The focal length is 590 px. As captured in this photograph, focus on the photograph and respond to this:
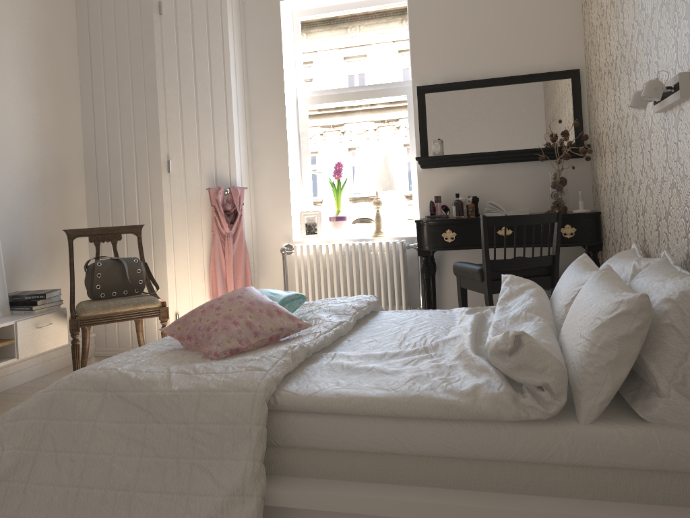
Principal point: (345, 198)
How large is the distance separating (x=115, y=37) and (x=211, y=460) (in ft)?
11.0

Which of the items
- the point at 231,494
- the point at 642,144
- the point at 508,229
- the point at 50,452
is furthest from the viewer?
the point at 508,229

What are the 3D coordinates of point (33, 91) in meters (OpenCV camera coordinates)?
(-1.95, -0.67, 3.72)

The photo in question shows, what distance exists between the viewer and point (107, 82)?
160 inches

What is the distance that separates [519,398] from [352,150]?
3.27 m

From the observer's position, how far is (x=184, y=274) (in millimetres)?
4011

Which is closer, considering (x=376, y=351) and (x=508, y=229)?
(x=376, y=351)

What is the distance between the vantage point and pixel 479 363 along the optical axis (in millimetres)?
1545

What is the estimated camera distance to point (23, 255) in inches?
141

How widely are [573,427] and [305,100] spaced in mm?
3612

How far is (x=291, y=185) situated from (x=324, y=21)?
1310 millimetres

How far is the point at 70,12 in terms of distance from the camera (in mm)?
4076

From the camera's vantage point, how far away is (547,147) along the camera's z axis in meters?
3.90

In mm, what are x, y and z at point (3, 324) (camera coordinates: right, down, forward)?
(-1733, 638, 3019)

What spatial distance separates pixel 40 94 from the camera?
3.78 metres

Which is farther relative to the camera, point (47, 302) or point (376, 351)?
point (47, 302)

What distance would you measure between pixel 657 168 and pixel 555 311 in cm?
61

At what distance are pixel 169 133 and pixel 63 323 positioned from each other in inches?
53.7

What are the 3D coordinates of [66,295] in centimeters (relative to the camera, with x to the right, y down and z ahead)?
(-183, 63, 390)

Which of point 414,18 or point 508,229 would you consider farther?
point 414,18

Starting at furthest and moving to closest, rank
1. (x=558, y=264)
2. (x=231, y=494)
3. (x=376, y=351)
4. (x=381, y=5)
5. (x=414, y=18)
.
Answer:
(x=381, y=5), (x=414, y=18), (x=558, y=264), (x=376, y=351), (x=231, y=494)

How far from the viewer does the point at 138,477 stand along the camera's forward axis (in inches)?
59.9

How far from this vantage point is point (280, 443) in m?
1.53
